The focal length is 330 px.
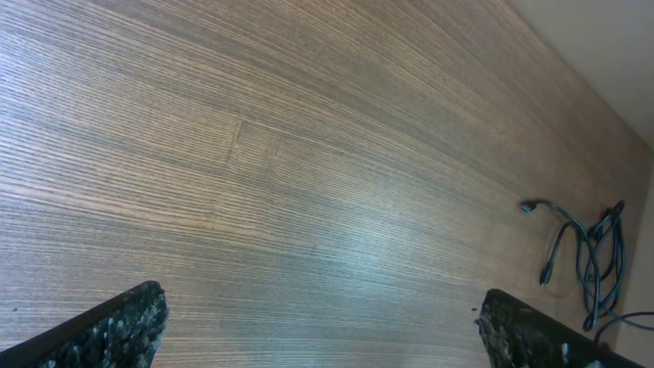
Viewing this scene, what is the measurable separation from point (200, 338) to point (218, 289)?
1.66 inches

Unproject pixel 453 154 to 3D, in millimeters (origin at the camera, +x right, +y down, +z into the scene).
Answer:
(157, -38, 415)

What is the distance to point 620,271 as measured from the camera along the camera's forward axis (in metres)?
0.725

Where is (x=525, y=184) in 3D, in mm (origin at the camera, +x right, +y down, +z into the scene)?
(303, -1, 505)

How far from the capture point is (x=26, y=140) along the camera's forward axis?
0.683 ft

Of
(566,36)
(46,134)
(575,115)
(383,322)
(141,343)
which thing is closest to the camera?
(141,343)

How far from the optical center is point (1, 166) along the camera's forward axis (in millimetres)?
204

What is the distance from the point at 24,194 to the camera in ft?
0.689

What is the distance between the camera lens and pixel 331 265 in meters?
0.335

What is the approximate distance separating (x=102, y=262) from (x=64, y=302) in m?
0.033

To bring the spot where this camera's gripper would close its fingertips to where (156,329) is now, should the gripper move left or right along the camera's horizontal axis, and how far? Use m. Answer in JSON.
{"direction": "left", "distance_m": 0.047}

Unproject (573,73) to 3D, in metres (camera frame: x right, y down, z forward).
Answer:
(0.415, -0.189, 0.553)

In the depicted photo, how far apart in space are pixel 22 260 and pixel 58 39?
145 millimetres

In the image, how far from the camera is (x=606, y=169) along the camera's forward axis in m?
0.649

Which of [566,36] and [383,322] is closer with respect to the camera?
[383,322]

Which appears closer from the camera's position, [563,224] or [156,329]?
[156,329]

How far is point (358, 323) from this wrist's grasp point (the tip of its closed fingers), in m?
0.290

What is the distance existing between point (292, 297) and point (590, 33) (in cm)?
54.3

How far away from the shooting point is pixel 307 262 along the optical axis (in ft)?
1.049

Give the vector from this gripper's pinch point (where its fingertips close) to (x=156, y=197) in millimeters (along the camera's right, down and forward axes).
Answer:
(-128, -24, 154)

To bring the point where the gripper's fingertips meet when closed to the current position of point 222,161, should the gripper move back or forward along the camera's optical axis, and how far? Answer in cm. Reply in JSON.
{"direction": "forward", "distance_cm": 17.6}

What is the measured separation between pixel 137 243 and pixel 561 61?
0.639 m

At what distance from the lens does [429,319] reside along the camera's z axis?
1.369 feet

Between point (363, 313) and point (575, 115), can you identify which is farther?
point (575, 115)

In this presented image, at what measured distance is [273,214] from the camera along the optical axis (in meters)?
0.298

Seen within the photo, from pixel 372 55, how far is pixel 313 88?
0.261 feet

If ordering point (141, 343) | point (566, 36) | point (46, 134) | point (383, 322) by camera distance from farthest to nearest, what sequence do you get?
point (566, 36), point (383, 322), point (46, 134), point (141, 343)
